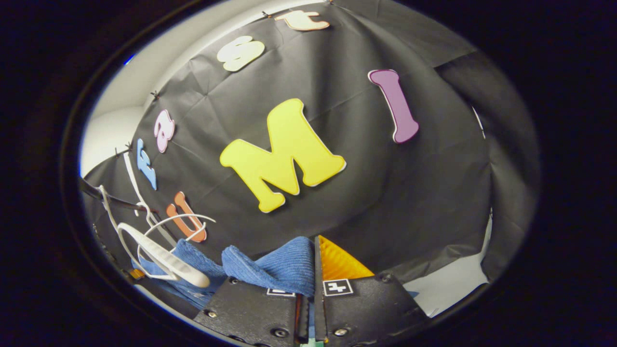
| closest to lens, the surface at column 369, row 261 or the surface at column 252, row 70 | The surface at column 252, row 70. |
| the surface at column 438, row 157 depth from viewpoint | 42.8 centimeters. |
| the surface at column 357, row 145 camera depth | 43.2 centimeters. |
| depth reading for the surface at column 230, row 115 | 44.1 centimeters. |
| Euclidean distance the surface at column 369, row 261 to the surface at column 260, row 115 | 81.1 centimeters. |
